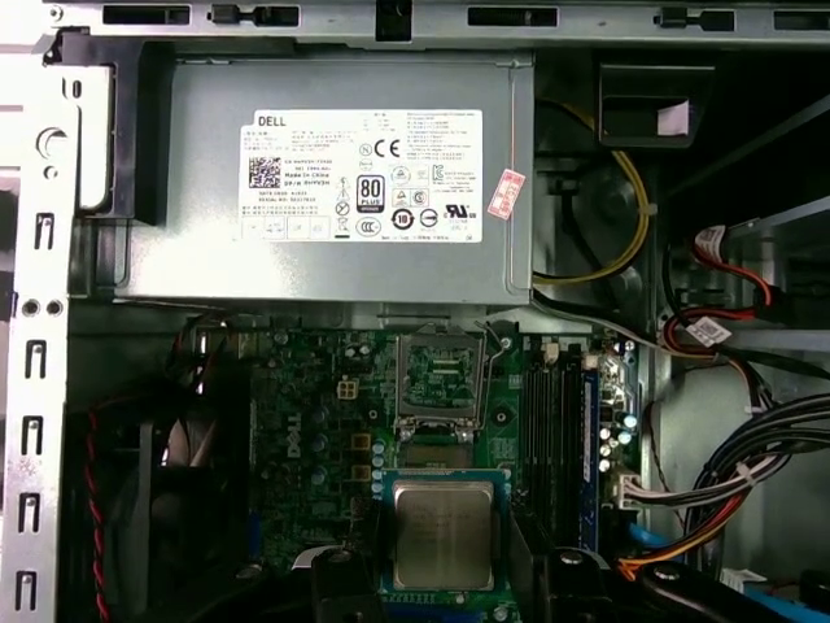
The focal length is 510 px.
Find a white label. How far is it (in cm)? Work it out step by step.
Position in the image: (327, 175)
Opposite edges: (240, 176), (481, 176)
Apparent size = 481 − 240 = 241 px
Actual size ≈ 7.7 cm
Distance from the camera = focal length × actual size / apparent size = 510 × 7.7 / 241 = 16.3 cm
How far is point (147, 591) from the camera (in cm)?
16.0
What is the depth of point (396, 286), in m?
0.162
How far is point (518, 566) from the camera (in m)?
0.128
